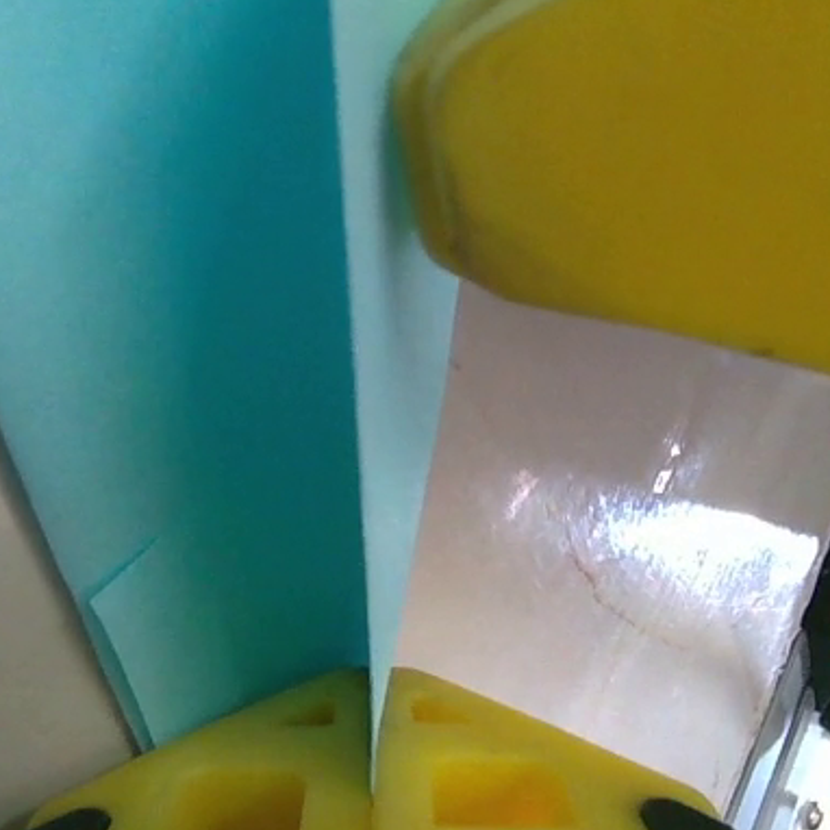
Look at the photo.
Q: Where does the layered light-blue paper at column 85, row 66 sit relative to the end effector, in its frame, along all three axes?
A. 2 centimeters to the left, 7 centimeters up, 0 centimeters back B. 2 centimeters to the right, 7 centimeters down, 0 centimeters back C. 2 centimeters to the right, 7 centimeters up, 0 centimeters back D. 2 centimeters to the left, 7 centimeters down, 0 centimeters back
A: A
